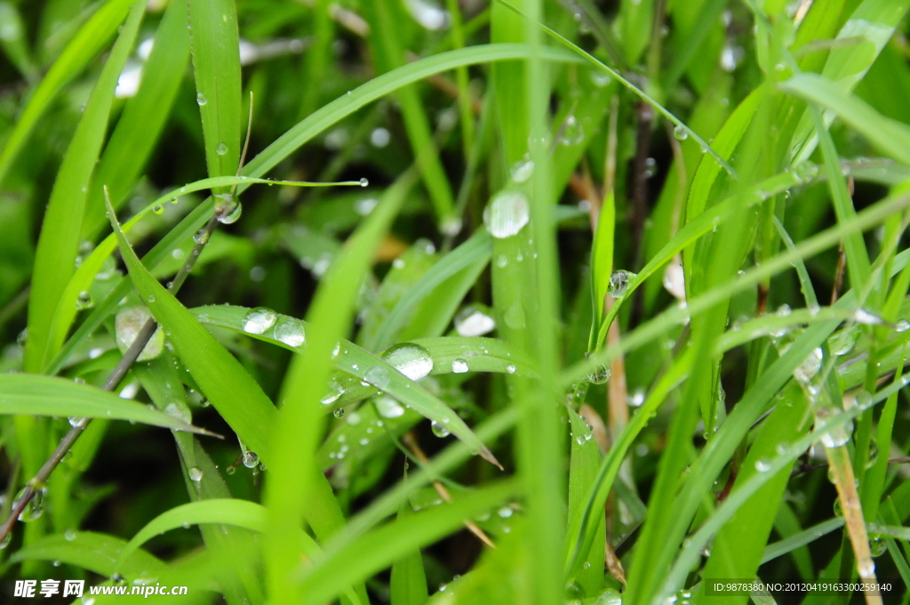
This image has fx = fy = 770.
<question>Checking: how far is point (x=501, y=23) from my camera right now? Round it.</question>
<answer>About 9 centimetres.</answer>
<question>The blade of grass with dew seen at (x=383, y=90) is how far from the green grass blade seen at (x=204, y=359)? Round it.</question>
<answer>Approximately 3 centimetres.</answer>
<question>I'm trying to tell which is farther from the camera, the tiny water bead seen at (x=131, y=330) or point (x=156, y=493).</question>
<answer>It's point (x=156, y=493).</answer>
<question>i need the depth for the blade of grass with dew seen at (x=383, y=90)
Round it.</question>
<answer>Somewhere near 7 centimetres.</answer>
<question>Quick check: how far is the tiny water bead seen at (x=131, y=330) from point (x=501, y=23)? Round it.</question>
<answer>5 centimetres or so.</answer>
